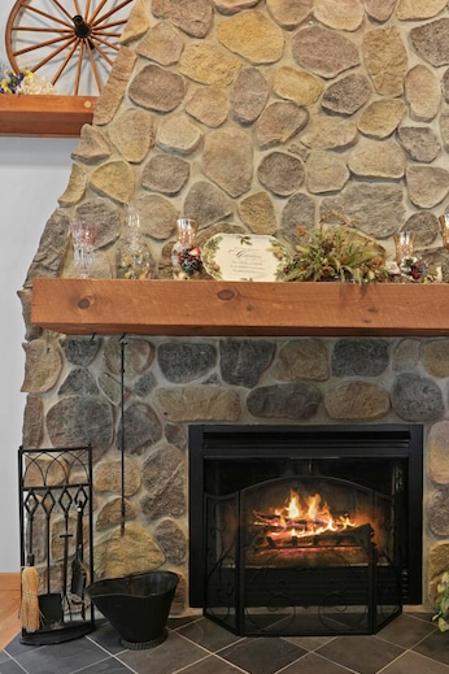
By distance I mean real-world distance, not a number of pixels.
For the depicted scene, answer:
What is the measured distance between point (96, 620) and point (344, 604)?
991 mm

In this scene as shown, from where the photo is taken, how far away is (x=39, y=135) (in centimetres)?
338

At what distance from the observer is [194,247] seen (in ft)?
7.92

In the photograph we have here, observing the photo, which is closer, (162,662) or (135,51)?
(162,662)

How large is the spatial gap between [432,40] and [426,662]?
93.4 inches

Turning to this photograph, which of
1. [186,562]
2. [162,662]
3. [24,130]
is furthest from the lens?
[24,130]

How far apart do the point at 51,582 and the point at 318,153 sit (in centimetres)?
203

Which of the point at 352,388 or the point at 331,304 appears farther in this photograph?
the point at 352,388

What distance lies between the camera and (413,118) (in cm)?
256

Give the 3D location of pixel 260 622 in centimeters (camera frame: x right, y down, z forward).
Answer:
(14, 112, 237)

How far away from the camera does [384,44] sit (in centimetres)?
258

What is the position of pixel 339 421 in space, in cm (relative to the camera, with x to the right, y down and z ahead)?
(48, 35, 257)

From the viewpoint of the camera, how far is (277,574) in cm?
248

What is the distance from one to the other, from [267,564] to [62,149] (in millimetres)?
2293

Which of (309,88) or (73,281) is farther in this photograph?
(309,88)

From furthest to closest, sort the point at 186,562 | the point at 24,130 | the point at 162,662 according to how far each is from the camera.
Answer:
the point at 24,130, the point at 186,562, the point at 162,662

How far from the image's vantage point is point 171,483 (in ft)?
8.42

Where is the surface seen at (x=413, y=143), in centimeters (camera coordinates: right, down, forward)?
(77, -78, 255)

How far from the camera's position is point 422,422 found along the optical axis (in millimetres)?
2537

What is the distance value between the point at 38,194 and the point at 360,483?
218 centimetres

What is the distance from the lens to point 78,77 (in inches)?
134

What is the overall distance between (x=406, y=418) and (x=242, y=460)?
0.71 meters

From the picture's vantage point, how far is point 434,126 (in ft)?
8.38
